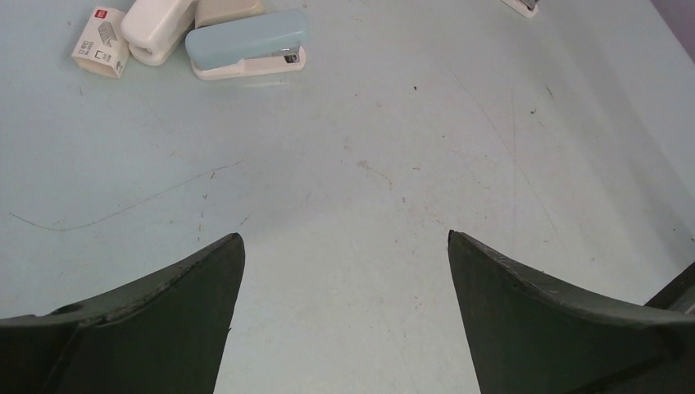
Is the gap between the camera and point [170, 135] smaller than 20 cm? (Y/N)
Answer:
N.
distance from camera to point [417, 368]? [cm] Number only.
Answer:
30.1
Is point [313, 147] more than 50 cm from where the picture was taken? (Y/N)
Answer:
N.
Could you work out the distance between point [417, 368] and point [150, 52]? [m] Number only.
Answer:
0.351
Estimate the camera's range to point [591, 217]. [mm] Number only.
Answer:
405
